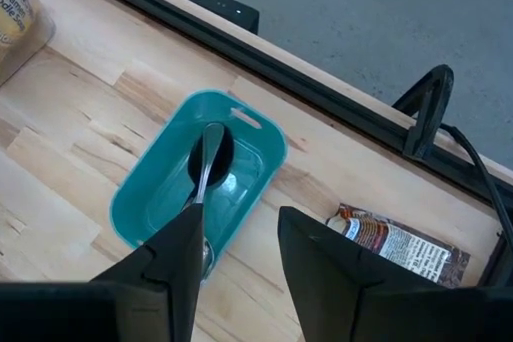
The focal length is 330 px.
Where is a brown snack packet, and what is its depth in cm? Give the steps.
Pixel: (397, 244)
Edge pixels: (331, 217), (463, 272)
Span in the image = √((463 - 331)² + (272 - 217)²) = 143 px
Physical span ≈ 12.7 cm
Depth = focal length × physical span / span in the image = 330 × 12.7 / 143 = 29.3 cm
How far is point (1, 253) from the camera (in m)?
0.33
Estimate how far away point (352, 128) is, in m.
0.34
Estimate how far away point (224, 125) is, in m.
0.33
